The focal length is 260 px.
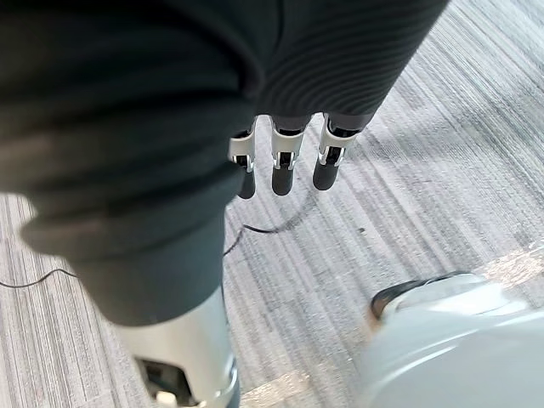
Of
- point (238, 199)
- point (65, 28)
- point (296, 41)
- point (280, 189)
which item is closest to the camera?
point (65, 28)

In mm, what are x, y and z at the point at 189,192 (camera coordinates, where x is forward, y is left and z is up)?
(52, 15, 5)

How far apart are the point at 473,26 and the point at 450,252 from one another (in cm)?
50.3

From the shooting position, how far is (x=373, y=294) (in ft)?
1.654

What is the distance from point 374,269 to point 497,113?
0.404 metres

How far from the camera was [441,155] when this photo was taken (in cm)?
52.2

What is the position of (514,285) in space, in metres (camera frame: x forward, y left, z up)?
(0.449, -0.441, -0.123)

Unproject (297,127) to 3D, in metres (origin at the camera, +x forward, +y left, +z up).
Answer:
(0.122, -0.015, 0.042)

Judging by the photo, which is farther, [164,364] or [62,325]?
[62,325]

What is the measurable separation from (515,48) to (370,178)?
41.3cm

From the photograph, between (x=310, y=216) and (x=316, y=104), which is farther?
(x=310, y=216)

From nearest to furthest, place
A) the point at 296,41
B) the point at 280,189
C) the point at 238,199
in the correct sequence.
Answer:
the point at 296,41 → the point at 280,189 → the point at 238,199

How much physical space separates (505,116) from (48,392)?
1.234 metres

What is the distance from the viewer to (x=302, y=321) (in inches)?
20.90

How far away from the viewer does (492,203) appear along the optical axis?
48.7 centimetres

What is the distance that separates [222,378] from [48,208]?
0.222 ft

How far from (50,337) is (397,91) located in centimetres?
105.0

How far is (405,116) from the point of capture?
551 millimetres

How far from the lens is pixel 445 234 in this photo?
494mm

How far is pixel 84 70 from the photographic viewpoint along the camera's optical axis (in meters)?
0.039

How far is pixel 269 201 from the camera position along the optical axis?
591 mm

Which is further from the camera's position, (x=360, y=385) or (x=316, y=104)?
(x=360, y=385)

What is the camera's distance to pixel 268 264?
22.36 inches
